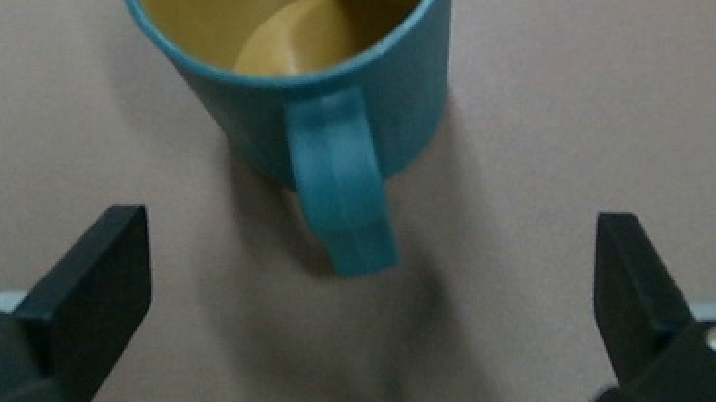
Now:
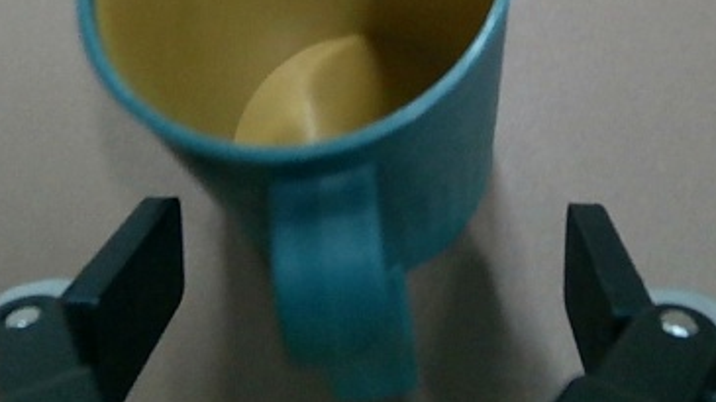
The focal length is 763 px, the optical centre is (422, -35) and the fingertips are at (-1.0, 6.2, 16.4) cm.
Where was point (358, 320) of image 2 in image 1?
[362, 204]
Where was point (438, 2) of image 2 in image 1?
out of view
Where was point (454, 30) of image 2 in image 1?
out of view
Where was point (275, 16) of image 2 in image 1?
out of view
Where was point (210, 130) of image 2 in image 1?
[221, 66]
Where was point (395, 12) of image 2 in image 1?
out of view
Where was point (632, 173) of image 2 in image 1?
[568, 100]
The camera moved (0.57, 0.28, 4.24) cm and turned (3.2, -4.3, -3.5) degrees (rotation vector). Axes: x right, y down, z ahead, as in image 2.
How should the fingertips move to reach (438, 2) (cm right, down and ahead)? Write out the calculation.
Match in image 1: out of view, so can't triangulate
Depth ≈ 21.0 cm
Right of the camera = (x - centre x) * depth / focal length = (438 - 422) * 21.0 / 763 = 0.4 cm
Down from the camera = (y - centre y) * depth / focal length = (2 - (-35)) * 21.0 / 763 = 1.0 cm
Offset = (right, down, depth) - fingertips = (0.4, 1.0, 21.0) - (-1.0, 6.2, 16.4) = (1.4, -5.2, 4.6) cm
Would the fingertips close on that exact spot? no
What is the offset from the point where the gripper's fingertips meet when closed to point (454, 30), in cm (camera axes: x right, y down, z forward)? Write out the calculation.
Match in image 1: out of view, so can't triangulate
Depth ≈ 21.5 cm
Right of the camera = (x - centre x) * depth / focal length = (454 - 422) * 21.5 / 763 = 0.9 cm
Down from the camera = (y - centre y) * depth / focal length = (30 - (-35)) * 21.5 / 763 = 1.8 cm
Offset = (right, down, depth) - fingertips = (0.9, 1.8, 21.5) - (-1.0, 6.2, 16.4) = (1.9, -4.4, 5.1) cm
Would the fingertips close on that exact spot? no
